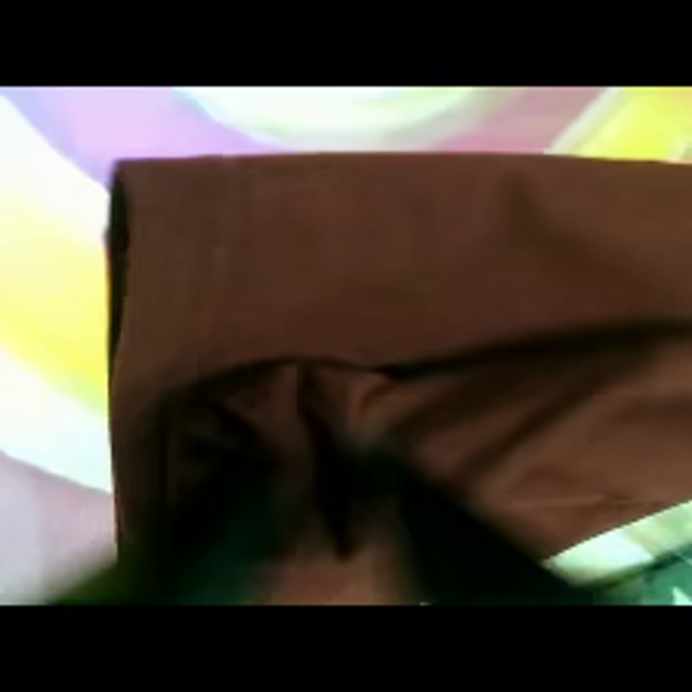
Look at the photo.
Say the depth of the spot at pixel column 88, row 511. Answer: 20.9 centimeters
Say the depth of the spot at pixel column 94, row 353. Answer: 18.0 centimeters
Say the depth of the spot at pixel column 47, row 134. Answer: 14.7 centimeters
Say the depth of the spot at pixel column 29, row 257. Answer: 16.0 centimeters
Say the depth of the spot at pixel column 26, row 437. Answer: 18.6 centimeters
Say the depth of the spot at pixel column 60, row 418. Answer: 18.7 centimeters
